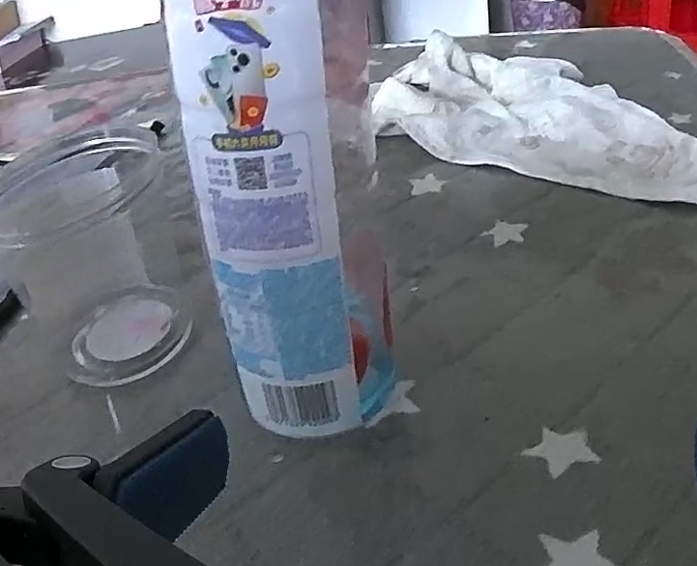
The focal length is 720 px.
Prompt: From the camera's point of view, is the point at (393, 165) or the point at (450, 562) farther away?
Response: the point at (393, 165)

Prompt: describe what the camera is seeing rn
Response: A tall labelled container stands on a grey surface patterned with white stars, with a clear plastic container to its left and a crumpled white cloth behind it on the right. Part of a dark gripper shows at the lower left.

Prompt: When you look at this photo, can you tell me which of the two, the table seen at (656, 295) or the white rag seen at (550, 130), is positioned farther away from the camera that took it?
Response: The white rag is the farther one.

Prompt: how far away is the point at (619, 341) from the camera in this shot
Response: About 26.8cm.

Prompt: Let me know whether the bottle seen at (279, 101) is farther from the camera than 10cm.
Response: yes

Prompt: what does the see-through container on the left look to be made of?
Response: It looks like thin clear plastic.

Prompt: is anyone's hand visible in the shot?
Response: No, there's no hand in view.

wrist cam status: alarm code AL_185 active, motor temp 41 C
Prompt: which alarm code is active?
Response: The active alarm code is AL_185.

